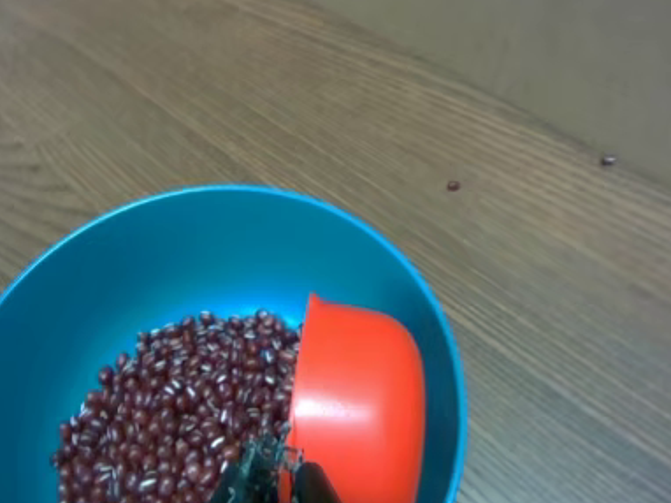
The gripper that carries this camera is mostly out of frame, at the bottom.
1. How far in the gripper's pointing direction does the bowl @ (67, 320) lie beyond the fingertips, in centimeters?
12.9cm
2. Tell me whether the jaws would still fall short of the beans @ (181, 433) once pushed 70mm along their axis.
yes
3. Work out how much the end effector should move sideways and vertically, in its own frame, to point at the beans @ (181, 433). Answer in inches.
1.7in left; 2.9in down
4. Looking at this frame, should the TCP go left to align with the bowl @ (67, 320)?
yes
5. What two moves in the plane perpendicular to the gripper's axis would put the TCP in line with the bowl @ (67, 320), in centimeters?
9.0cm left; 3.9cm down
